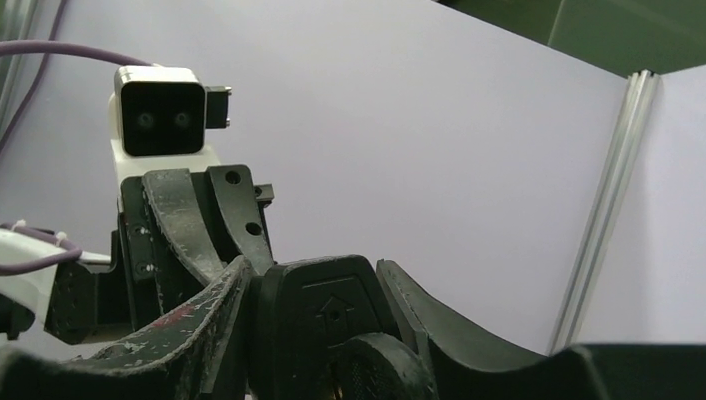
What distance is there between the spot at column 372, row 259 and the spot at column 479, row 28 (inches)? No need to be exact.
About 16 in
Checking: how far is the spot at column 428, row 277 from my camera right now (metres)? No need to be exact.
About 0.76 m
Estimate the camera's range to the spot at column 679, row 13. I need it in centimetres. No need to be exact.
About 133 cm
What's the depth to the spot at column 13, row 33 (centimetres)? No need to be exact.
About 55 cm
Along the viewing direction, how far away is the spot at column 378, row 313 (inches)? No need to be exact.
About 4 in
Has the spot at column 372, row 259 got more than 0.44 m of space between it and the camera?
Yes
